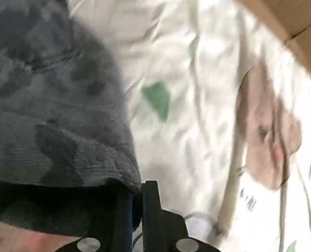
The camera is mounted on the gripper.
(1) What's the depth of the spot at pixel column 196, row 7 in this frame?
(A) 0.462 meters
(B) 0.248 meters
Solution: A
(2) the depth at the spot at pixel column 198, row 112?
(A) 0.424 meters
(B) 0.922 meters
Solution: A
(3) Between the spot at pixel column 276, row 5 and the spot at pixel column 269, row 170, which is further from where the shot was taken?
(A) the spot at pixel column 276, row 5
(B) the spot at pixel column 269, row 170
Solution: A
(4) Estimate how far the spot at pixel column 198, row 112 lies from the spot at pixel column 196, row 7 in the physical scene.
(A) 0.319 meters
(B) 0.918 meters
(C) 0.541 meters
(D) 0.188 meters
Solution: D
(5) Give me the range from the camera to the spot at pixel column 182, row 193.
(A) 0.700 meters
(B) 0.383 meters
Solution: B
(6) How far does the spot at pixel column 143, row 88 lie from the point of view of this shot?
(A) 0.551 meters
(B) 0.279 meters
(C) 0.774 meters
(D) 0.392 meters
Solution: D
